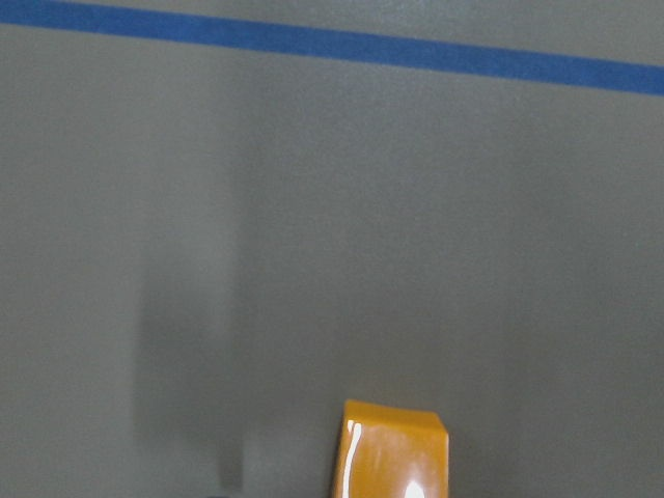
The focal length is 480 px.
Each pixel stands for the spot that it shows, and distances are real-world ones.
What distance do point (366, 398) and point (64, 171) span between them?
13.0 cm

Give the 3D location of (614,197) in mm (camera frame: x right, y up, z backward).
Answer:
(95, 17, -161)

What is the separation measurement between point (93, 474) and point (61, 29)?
15.5 cm

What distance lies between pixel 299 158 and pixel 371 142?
0.083 ft

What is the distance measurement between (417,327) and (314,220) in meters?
0.050

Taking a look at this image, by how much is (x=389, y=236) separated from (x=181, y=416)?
9.4 centimetres

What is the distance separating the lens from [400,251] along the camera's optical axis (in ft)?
0.534

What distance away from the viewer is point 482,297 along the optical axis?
162 mm

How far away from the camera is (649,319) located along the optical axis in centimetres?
16.0

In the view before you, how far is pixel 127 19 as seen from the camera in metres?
0.167

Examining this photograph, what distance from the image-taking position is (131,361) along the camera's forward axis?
16.4cm

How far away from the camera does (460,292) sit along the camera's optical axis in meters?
0.162

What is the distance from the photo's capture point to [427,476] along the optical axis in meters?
0.136

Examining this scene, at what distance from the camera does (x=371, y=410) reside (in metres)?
0.154

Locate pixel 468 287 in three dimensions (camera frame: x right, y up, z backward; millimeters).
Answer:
(46, -14, -162)

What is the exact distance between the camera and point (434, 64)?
164 mm

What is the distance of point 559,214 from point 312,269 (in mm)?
85

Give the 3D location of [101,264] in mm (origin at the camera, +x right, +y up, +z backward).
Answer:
(-80, -6, -165)
